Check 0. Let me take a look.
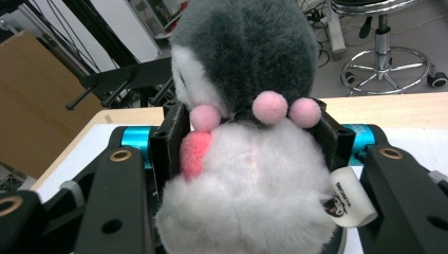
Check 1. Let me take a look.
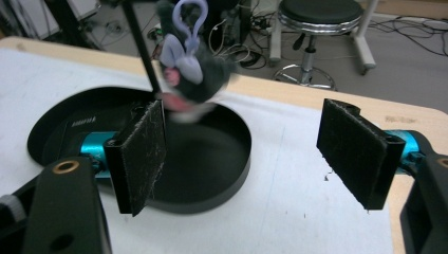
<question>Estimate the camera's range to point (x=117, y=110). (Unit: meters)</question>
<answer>0.351</answer>
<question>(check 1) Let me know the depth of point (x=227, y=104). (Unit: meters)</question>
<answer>0.363</answer>
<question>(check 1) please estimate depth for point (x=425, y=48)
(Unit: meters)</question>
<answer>1.549</answer>
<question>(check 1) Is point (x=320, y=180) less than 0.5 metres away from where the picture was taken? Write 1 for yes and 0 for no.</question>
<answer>1</answer>
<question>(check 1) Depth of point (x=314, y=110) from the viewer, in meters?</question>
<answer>0.343</answer>
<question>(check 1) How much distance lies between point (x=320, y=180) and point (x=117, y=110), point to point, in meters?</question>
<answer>0.301</answer>
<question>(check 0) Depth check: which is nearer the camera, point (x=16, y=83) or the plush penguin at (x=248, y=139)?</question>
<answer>plush penguin at (x=248, y=139)</answer>
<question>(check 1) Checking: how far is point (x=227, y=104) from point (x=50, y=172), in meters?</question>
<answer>0.307</answer>
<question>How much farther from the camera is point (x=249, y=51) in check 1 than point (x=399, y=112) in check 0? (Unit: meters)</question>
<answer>1.358</answer>
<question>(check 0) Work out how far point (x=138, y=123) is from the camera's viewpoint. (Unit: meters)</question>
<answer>0.545</answer>
